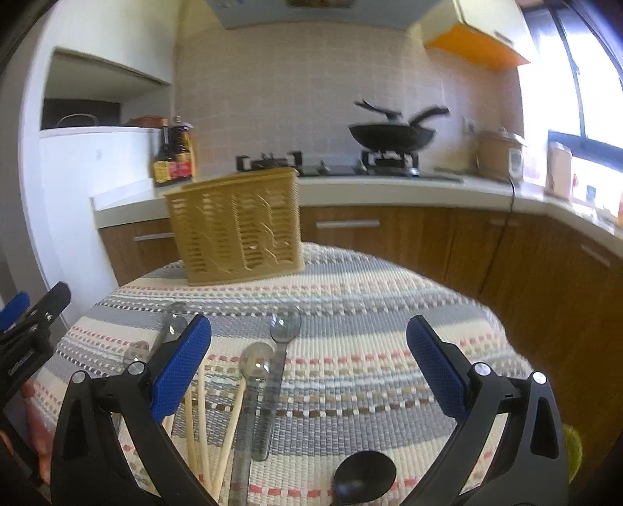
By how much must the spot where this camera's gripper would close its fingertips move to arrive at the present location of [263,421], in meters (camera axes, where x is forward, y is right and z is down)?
(0.024, -0.038, 0.097)

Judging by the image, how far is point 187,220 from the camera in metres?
0.297

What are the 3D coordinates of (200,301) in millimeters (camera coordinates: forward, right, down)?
(304, -153, 67)

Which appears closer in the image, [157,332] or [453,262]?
[157,332]

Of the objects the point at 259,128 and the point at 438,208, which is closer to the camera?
the point at 438,208

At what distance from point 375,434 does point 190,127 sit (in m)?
1.206

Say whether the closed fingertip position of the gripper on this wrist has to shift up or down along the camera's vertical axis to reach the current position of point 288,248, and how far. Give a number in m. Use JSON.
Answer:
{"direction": "up", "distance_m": 0.044}

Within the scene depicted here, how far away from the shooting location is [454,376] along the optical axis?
0.203 feet

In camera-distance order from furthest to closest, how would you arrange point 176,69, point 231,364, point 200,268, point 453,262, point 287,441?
point 176,69 → point 453,262 → point 200,268 → point 231,364 → point 287,441

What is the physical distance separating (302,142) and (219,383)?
101.9cm

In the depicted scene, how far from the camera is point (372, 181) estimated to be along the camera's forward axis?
0.492 meters

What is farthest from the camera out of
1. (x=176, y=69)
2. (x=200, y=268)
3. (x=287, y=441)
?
(x=176, y=69)

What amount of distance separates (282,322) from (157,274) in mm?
276

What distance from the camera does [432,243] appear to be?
1.890ft

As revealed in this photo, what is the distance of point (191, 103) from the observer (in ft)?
2.853

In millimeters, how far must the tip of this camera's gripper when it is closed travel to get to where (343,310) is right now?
157

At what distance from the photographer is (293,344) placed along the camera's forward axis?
0.765 feet

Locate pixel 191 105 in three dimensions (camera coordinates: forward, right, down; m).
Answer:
(0.874, -0.562, -0.703)

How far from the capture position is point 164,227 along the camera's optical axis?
51.1cm

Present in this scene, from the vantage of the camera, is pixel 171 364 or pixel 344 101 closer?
pixel 171 364

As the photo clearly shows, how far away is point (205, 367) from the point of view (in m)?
0.202

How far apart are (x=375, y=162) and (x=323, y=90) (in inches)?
18.25

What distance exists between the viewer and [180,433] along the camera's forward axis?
13.3 cm

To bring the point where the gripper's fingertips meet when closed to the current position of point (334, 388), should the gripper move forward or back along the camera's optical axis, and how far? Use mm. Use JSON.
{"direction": "forward", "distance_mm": 53}

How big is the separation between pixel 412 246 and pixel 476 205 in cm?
22.0

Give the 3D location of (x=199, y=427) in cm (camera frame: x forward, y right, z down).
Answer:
(14.1, -9.0, 14.1)

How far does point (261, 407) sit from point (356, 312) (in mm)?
153
